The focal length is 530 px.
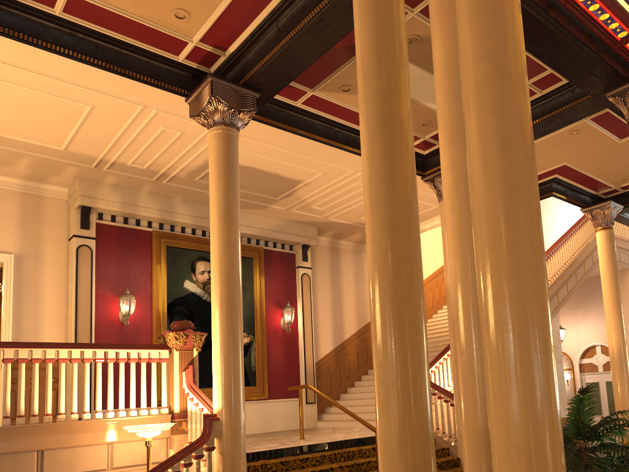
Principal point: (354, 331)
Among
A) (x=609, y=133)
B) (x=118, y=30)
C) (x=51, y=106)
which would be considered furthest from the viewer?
(x=609, y=133)

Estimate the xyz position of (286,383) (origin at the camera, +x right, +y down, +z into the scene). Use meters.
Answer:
(-1.58, 1.20, 12.21)

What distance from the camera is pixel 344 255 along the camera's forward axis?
14222 mm

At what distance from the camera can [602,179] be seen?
10.8 meters

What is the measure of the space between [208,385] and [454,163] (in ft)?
27.1

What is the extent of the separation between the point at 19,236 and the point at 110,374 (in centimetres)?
468

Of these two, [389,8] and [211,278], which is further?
[211,278]

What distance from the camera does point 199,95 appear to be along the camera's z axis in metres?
6.26

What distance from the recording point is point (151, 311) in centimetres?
1037

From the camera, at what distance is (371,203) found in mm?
3345

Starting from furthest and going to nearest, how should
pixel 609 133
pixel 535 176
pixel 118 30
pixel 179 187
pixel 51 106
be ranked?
pixel 179 187 → pixel 609 133 → pixel 51 106 → pixel 118 30 → pixel 535 176

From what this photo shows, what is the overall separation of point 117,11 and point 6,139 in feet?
12.5

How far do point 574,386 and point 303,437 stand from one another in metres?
12.8

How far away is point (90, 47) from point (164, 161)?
331 centimetres

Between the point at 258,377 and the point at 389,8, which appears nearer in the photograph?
the point at 389,8

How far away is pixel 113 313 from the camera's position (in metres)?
9.90

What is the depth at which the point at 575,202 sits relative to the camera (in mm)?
11271

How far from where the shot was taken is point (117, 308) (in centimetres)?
996

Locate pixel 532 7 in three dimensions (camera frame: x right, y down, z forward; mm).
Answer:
(1731, -3264, 5381)

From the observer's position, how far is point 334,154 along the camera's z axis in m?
9.17

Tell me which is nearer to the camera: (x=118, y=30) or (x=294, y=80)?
(x=118, y=30)

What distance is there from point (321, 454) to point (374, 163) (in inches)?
202

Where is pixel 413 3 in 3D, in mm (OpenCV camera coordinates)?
(544, -3428, 5597)
